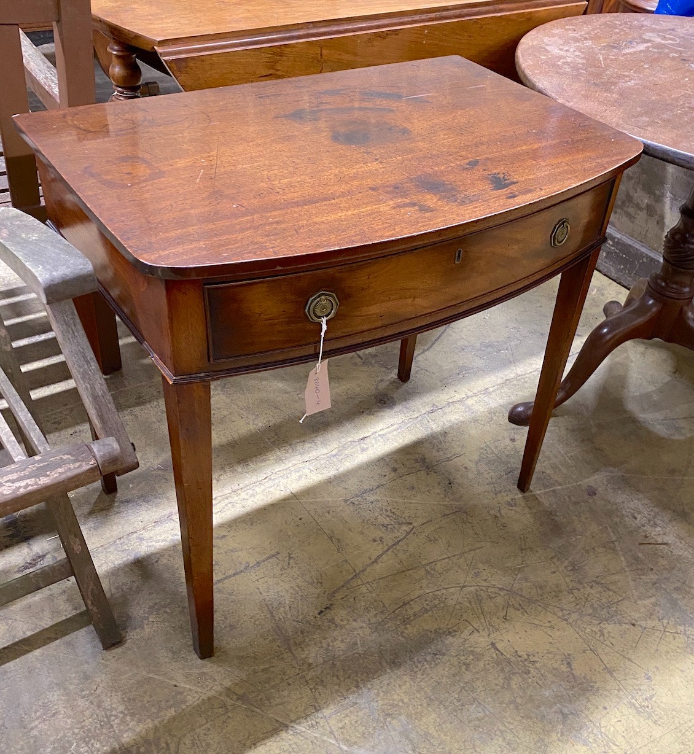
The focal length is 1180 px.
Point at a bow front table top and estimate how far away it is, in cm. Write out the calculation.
Position in the image: (323, 228)
Endpoints: (97, 274), (636, 156)
Span in the image = √((636 − 97)² + (274 − 156)²) = 552 px
Real span ≈ 78.0 cm
Depth = focal length × real span / span in the image = 1180 × 78.0 / 552 = 166.7 cm
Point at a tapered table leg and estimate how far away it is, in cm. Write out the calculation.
Position in the image: (194, 500)
Endpoints: (185, 384), (203, 658)
Span in the image = √((203 − 185)² + (658 − 384)²) = 275 px
Real span ≈ 39.2 cm
Depth = focal length × real span / span in the image = 1180 × 39.2 / 275 = 168.2 cm
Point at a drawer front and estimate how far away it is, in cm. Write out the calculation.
Position in the image: (400, 284)
Endpoints: (207, 336), (600, 230)
Span in the image = √((600 − 207)² + (336 − 230)²) = 407 px
Real span ≈ 56.2 cm
Depth = focal length × real span / span in the image = 1180 × 56.2 / 407 = 162.9 cm
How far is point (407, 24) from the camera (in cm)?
235.8
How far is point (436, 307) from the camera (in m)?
1.686
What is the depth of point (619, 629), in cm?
204.6
